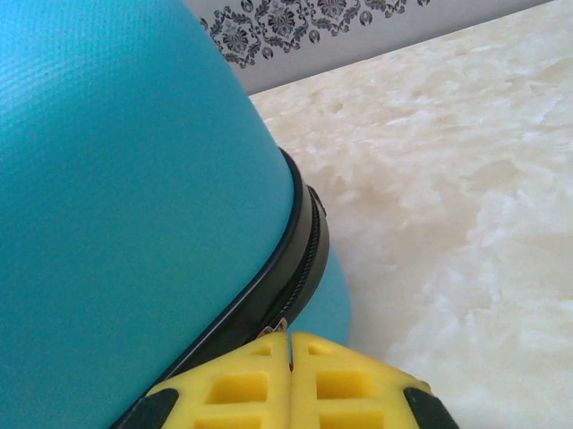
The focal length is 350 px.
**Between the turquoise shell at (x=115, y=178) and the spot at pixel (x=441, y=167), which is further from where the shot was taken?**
The spot at pixel (x=441, y=167)

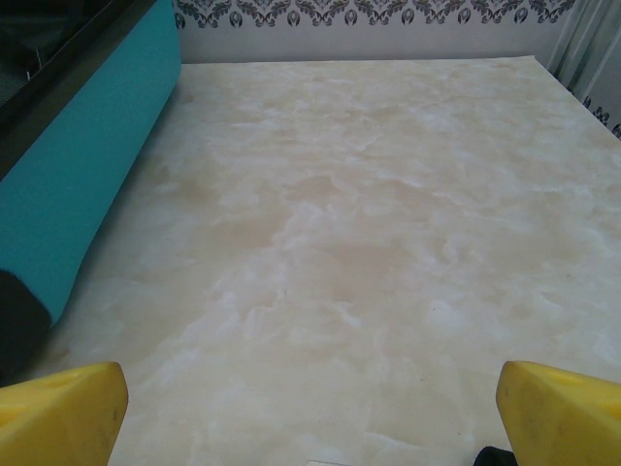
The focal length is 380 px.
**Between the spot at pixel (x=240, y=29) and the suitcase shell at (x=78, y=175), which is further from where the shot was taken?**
The spot at pixel (x=240, y=29)

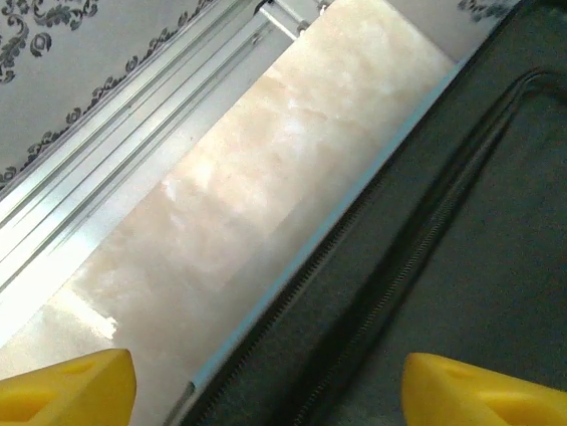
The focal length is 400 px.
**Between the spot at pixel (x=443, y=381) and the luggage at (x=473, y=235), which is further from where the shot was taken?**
The luggage at (x=473, y=235)

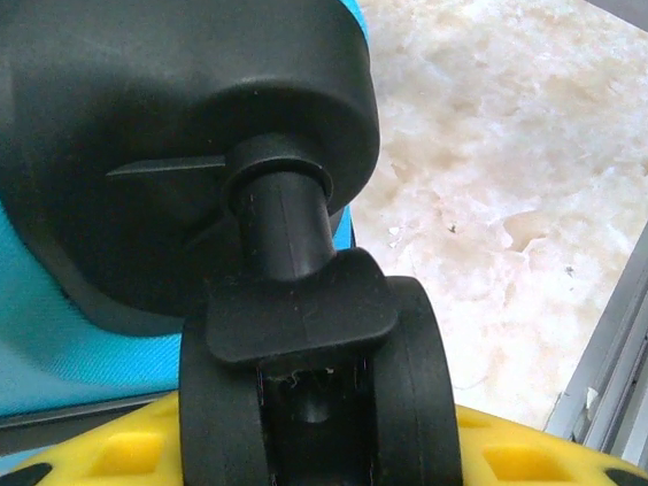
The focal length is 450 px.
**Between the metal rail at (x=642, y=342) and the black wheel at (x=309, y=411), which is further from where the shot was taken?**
The metal rail

